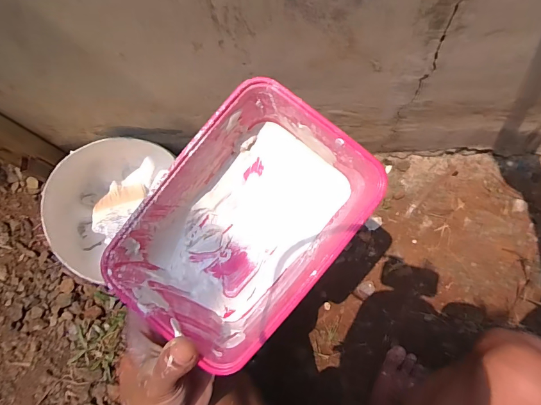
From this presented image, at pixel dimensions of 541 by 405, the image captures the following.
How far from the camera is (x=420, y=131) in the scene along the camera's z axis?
63.3cm

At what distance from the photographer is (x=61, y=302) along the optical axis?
2.304ft

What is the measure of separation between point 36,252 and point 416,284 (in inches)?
28.85

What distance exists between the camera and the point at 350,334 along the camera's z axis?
0.695 m

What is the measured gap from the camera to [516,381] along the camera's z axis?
0.335 meters

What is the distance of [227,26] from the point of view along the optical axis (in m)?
0.386

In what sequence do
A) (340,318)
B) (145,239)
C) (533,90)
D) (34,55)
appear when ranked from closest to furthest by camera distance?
1. (145,239)
2. (34,55)
3. (533,90)
4. (340,318)

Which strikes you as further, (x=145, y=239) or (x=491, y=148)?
(x=491, y=148)

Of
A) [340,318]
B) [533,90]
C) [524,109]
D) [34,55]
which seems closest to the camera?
[34,55]

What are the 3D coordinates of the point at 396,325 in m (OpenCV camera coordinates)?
(0.234, 0.228, 0.695)

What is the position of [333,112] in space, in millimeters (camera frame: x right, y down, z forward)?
(97, -139, 578)

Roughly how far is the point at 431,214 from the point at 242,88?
0.600m

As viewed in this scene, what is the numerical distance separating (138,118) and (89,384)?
1.574 ft

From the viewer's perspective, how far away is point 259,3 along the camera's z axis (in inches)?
13.90

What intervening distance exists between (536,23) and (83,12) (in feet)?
1.506

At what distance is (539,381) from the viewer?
0.331 metres

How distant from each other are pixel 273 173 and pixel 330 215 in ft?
0.179

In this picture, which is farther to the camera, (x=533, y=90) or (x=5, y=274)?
(x=5, y=274)

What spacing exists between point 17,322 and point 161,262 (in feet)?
1.878

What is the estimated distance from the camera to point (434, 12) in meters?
0.370

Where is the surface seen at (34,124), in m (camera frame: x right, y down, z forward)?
(-0.381, -0.126, 0.605)

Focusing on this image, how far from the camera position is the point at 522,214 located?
28.64 inches
